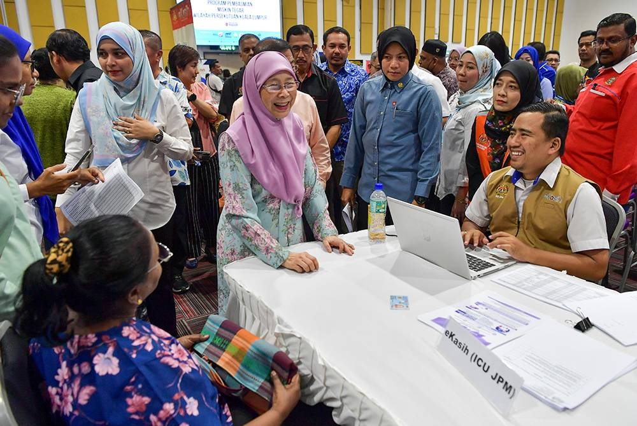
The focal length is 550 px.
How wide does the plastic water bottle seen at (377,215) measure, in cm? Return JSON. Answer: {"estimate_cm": 5.5}
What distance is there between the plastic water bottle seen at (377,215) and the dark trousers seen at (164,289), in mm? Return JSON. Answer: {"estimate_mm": 871}
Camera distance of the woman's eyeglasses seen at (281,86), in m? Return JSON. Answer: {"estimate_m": 1.728}
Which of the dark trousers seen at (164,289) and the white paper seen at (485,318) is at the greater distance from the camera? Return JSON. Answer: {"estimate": "dark trousers"}
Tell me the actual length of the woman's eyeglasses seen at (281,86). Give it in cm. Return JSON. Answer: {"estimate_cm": 11.6}
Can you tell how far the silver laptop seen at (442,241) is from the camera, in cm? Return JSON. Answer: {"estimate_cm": 152.8}
